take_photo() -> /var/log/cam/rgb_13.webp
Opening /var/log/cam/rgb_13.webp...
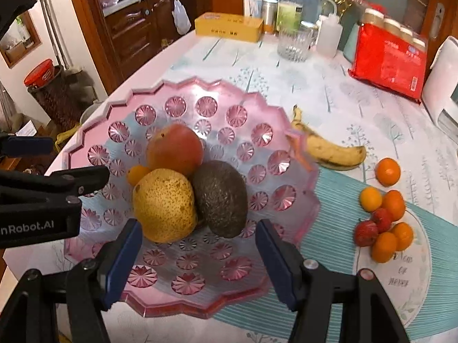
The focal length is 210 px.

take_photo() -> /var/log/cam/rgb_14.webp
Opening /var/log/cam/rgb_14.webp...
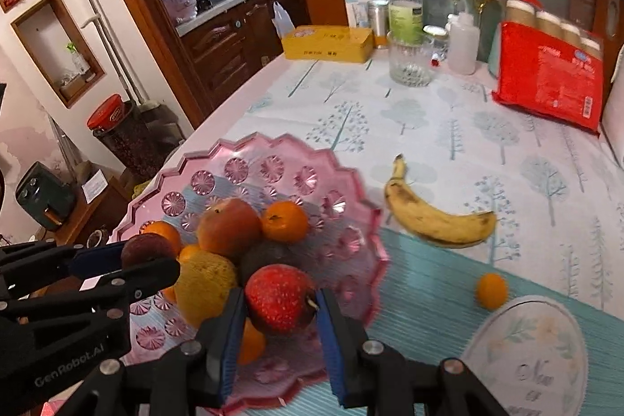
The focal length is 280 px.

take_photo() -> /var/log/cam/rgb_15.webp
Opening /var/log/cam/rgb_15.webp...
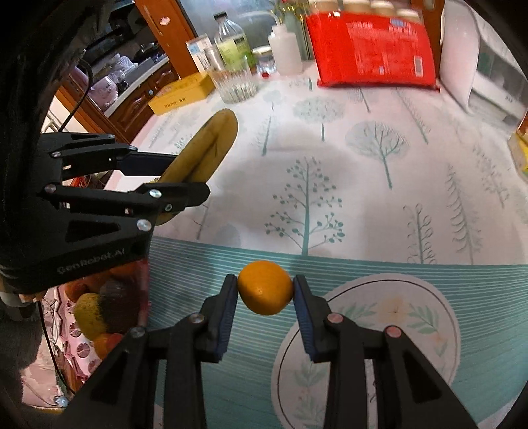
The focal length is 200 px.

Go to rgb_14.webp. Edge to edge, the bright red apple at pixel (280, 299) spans 3 cm.
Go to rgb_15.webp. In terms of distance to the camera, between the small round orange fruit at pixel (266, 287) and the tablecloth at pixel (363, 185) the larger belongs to the tablecloth.
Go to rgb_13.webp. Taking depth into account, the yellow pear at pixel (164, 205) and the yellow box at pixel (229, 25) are 52 cm apart.
